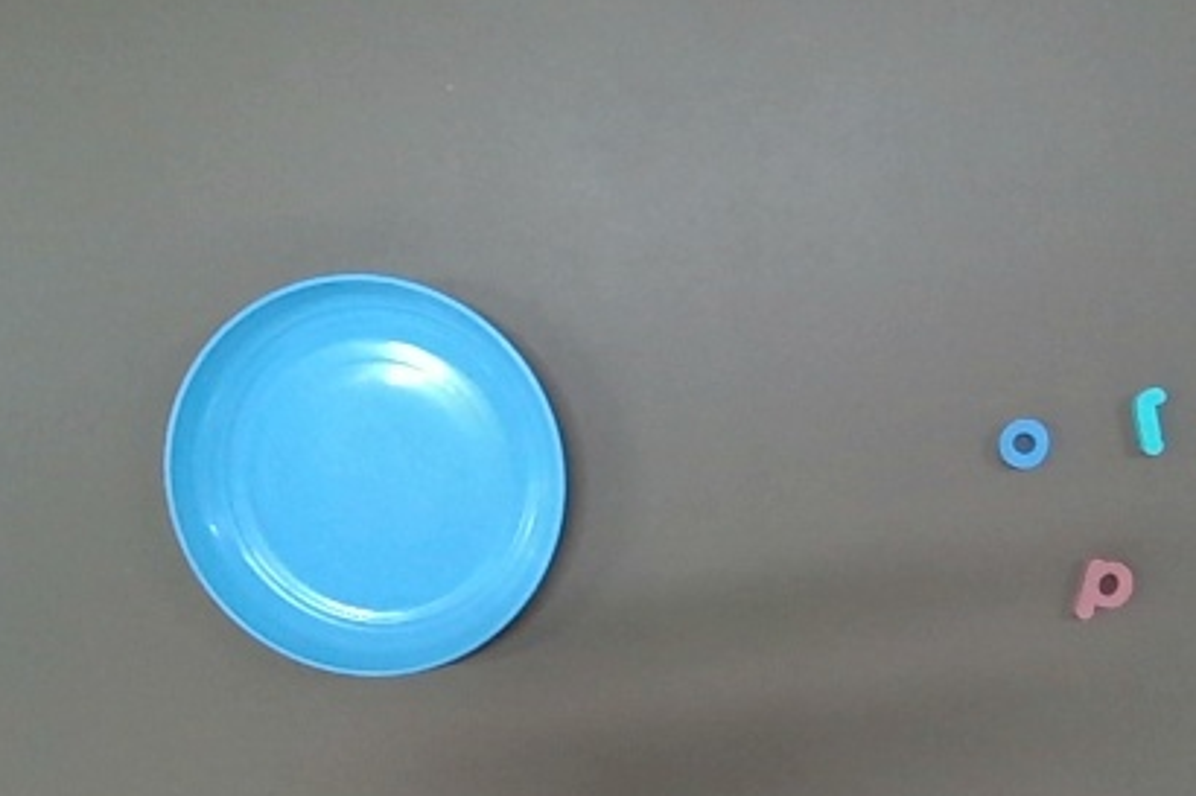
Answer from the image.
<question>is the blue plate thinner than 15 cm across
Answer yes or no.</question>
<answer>no</answer>
